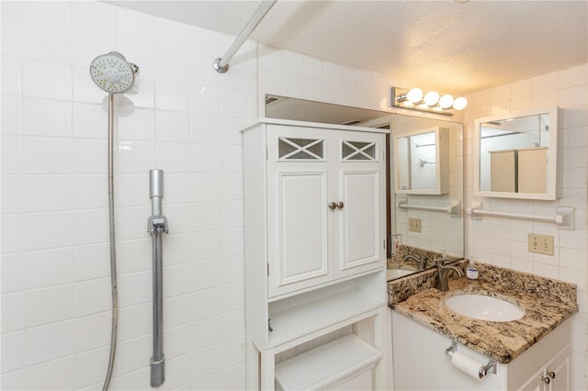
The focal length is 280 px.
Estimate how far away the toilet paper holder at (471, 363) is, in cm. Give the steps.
Opposite edges: (445, 349), (495, 374)
Real span ≈ 21.7 cm
Apparent span = √((495 − 445)² + (374 − 349)²) = 56 px
Distance = focal length × real span ÷ apparent span = 280 × 21.7 ÷ 56 = 108.5 cm
